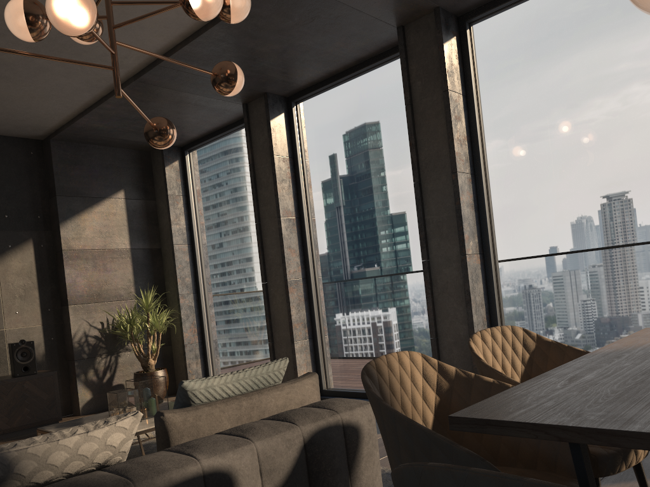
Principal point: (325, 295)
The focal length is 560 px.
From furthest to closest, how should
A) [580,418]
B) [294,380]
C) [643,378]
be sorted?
[294,380] → [643,378] → [580,418]

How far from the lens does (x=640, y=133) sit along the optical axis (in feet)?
11.5

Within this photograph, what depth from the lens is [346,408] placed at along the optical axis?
2207 millimetres

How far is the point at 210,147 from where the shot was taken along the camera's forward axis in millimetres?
6522

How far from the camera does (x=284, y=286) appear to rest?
5.45 m

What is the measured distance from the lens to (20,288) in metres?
5.91

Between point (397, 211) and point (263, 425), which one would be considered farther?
point (397, 211)

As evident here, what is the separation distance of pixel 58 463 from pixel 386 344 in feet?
12.0

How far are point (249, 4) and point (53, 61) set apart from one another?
244 cm

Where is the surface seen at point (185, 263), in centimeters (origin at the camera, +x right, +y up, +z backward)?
(-169, 38, -677)

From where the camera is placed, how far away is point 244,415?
2.12m

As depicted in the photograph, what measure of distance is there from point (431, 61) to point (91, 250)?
13.8 feet

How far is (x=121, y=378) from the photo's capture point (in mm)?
6432

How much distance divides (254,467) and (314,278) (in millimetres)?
3785

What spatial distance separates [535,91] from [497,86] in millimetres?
293

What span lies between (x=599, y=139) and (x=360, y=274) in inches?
87.8

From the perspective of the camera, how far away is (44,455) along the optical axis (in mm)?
1540

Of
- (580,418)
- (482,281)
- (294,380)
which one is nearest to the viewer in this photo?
(580,418)

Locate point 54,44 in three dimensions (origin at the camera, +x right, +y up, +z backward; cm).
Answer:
(-197, 183, -409)

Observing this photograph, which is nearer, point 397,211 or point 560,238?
point 560,238

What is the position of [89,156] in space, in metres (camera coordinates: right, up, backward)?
(-2.67, 1.57, -6.35)

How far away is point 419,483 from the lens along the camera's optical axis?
0.66 metres
